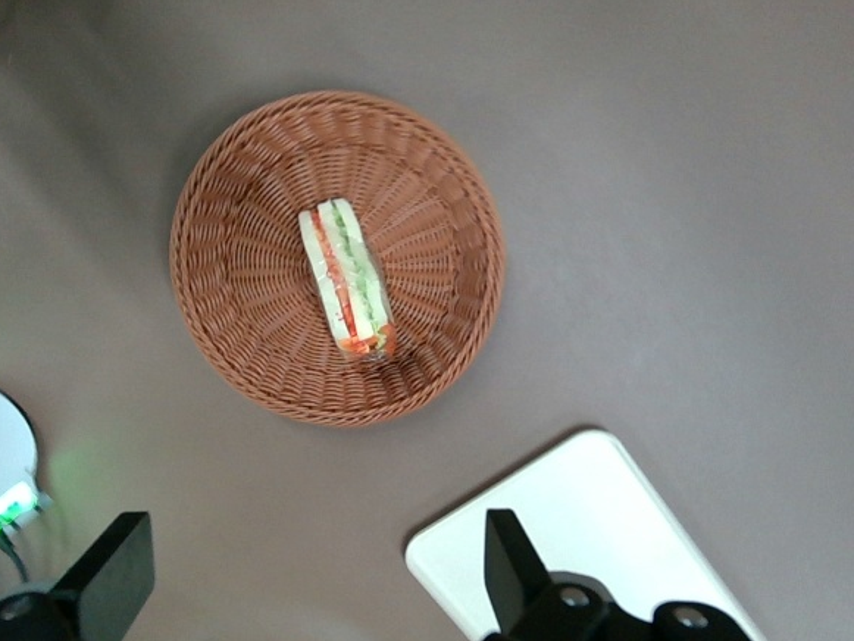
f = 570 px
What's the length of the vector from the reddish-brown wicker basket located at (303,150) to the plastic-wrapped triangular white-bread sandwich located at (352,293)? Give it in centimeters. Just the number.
15.3
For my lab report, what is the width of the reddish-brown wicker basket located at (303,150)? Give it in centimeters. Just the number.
29.4
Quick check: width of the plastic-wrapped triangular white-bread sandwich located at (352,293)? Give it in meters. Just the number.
0.050
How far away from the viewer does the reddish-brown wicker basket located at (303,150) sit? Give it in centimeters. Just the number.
51.4
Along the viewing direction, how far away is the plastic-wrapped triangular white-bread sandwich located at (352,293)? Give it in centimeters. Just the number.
45.5
